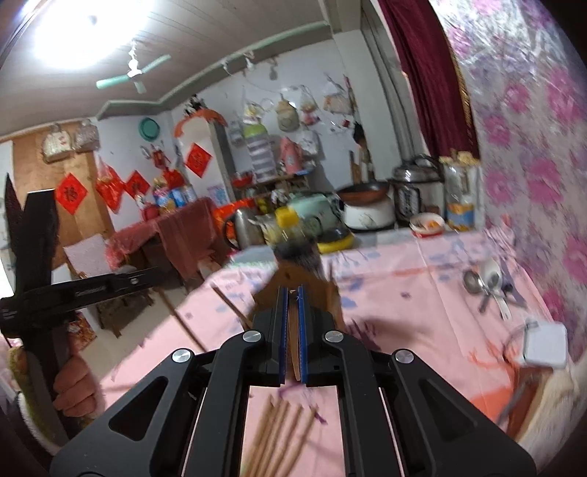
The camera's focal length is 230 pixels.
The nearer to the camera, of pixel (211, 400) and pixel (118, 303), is pixel (211, 400).
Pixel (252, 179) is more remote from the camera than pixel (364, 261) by 165 cm.
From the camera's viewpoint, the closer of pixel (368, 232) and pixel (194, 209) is pixel (368, 232).
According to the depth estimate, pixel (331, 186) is 250 cm from the camera.
